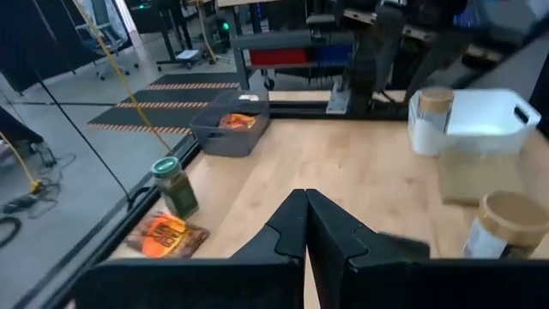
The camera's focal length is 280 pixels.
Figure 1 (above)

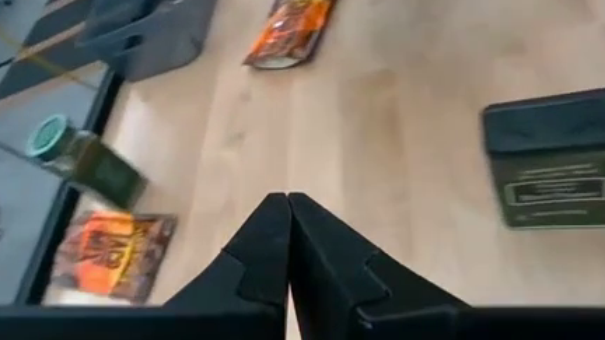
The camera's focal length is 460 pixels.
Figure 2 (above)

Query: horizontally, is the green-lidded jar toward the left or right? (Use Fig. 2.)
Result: Left.
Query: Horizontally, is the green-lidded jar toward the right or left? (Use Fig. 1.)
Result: Left.
